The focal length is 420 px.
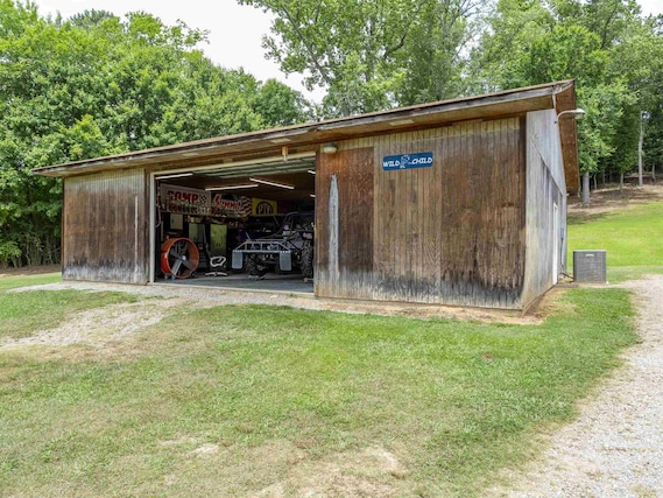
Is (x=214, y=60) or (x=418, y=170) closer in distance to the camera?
(x=418, y=170)

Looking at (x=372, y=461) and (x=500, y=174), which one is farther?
(x=500, y=174)

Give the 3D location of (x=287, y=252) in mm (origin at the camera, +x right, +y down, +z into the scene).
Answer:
(-1099, 86, 10359)

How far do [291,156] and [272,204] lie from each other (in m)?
7.78

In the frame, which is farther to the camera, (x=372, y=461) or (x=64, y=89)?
(x=64, y=89)

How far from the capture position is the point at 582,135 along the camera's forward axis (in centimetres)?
2326

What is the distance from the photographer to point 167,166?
9289 millimetres

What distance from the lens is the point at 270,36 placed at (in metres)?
26.0

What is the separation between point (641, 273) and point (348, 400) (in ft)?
37.8

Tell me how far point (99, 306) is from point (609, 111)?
26.7 meters

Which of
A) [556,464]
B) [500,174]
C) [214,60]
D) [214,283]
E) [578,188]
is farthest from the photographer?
[214,60]

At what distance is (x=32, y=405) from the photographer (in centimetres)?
303

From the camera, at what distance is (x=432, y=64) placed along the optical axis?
939 inches

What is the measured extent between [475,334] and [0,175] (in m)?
19.2

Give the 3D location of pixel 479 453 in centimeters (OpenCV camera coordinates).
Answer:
(81, 112, 232)

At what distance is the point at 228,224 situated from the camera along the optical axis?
1387 centimetres

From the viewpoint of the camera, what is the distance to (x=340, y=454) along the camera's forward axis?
2.32 metres

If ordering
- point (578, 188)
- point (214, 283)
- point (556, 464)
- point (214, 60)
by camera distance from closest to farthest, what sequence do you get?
point (556, 464) < point (214, 283) < point (578, 188) < point (214, 60)

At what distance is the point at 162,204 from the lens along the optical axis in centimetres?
1052

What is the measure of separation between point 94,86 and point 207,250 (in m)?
11.1

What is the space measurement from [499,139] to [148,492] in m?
5.62

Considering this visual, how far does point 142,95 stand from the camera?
18908 mm

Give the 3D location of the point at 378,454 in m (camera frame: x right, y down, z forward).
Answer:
(0.25, 1.12, 2.31)
